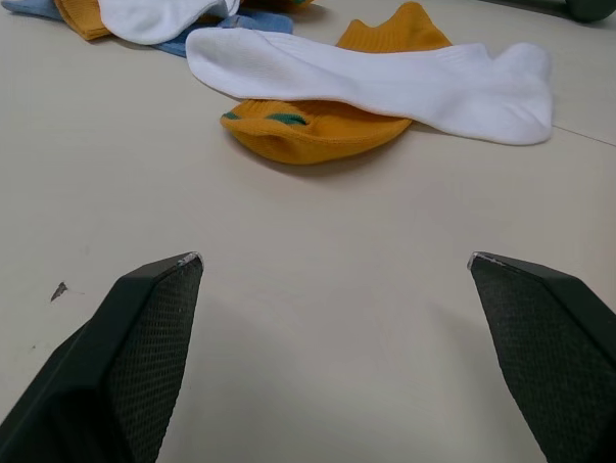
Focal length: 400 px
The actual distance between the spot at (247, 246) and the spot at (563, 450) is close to 103 mm.
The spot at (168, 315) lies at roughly 78 mm from the camera.
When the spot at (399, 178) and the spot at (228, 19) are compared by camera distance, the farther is the spot at (228, 19).
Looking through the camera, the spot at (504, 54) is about 252 mm away.
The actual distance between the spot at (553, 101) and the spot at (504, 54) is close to 44 mm.
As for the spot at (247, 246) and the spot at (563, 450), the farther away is the spot at (247, 246).
